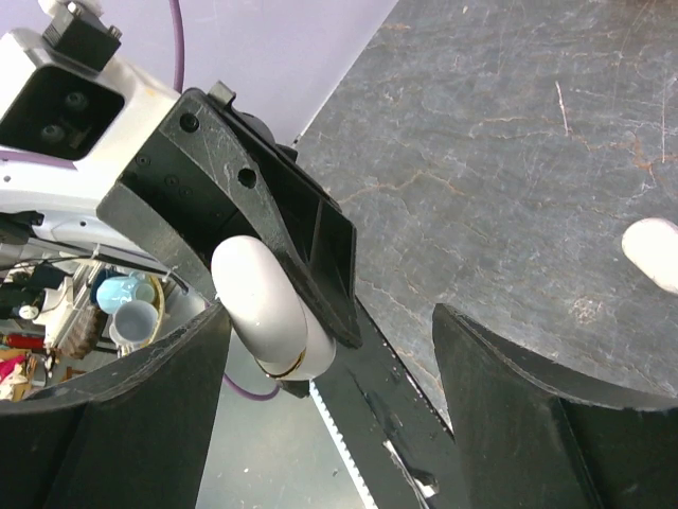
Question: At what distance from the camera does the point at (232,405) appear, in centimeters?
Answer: 64.3

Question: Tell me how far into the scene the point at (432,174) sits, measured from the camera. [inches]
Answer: 20.3

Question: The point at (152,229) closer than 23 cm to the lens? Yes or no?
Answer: yes

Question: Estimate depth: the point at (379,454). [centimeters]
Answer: 44.7

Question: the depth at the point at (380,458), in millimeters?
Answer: 445

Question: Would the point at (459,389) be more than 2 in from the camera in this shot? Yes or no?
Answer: yes

